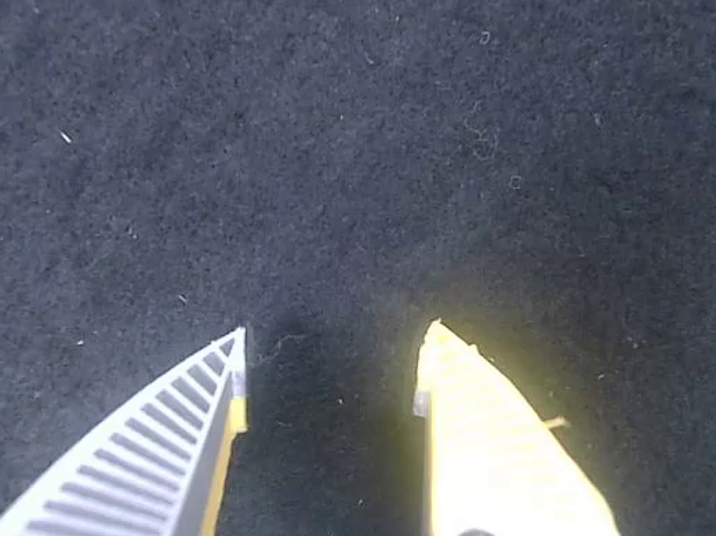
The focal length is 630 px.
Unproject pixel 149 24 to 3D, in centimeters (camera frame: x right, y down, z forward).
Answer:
(-4.3, -5.1, 12.8)

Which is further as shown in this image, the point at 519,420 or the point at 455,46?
the point at 455,46

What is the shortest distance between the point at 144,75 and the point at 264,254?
45 mm

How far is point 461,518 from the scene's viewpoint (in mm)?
79

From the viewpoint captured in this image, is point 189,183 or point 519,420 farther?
point 189,183

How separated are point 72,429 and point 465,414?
82 millimetres

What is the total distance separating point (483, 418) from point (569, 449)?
5.5 cm

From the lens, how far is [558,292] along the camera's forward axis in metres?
0.142

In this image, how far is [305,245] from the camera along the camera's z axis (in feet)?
0.438

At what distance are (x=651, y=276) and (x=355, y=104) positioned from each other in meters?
0.076

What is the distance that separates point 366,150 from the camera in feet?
0.442

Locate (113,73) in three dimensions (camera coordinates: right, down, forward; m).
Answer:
(-0.051, -0.040, 0.127)

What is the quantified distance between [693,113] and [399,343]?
8.3cm

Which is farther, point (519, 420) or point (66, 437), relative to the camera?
point (66, 437)

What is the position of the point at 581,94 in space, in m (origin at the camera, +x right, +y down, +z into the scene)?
(0.049, -0.038, 0.141)

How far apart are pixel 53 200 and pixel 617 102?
0.123m

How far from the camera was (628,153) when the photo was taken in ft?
0.470

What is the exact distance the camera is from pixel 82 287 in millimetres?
128

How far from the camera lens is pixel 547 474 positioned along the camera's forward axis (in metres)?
0.088

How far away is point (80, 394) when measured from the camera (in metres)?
0.128

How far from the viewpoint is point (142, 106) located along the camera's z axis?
0.128 meters
